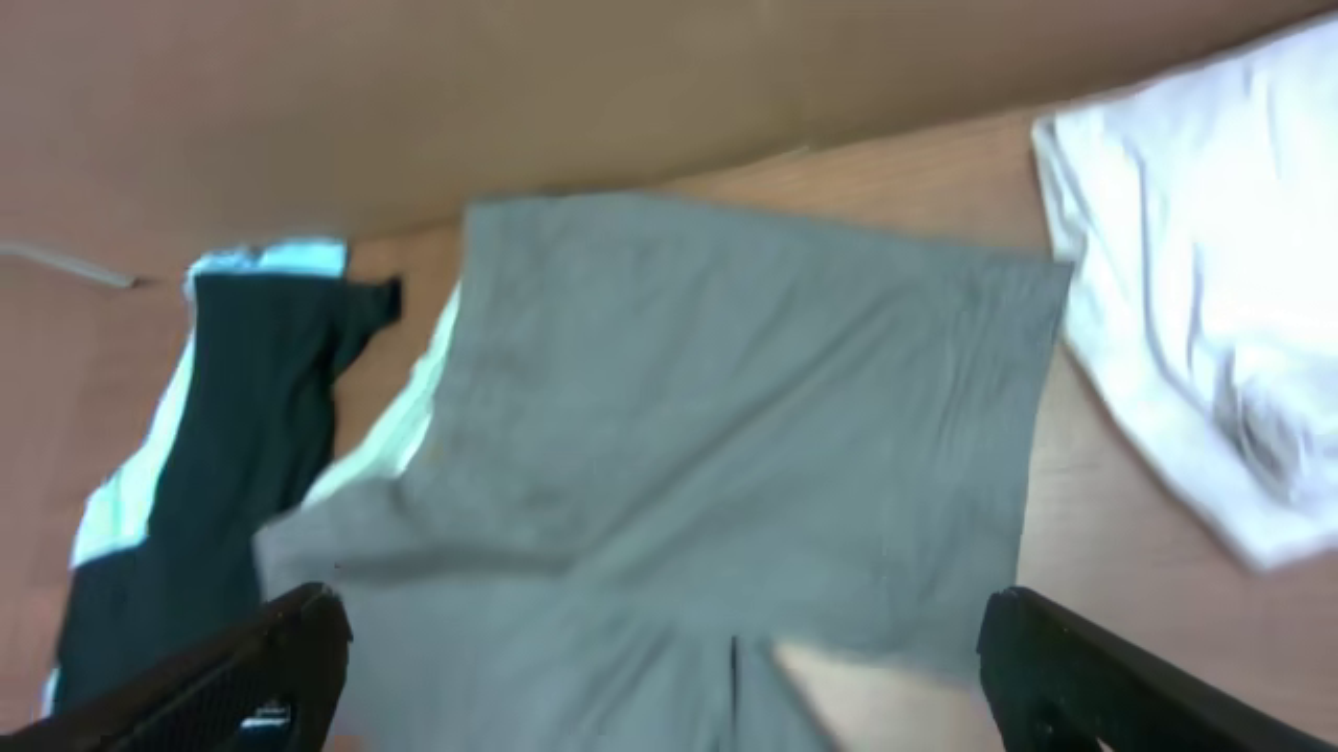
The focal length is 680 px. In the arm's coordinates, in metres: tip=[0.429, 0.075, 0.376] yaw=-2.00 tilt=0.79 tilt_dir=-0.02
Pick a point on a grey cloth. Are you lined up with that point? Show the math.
Grey cloth: at (713, 479)
Spot straight below the gripper: (884, 581)
Gap right in the image ~ -0.117 m
Gap up in the image ~ 0.072 m
Image right, in the arm's axes = (cos(yaw), sin(yaw)) = (cos(-2.00), sin(-2.00)) = (-0.416, -0.909)
Image up, in the arm's axes = (-sin(yaw), cos(yaw)) = (0.909, -0.416)
Move = gap right * image right + gap up * image up = -0.117 * (-0.416, -0.909) + 0.072 * (0.909, -0.416) = (0.114, 0.076) m
Goal = tip + move = (0.429, 0.075) + (0.114, 0.076) = (0.543, 0.151) m
Length of the move = sqrt(0.114**2 + 0.076**2) = 0.137 m
Lined up (within 0.02 m)? 0.137 >= 0.02, so no
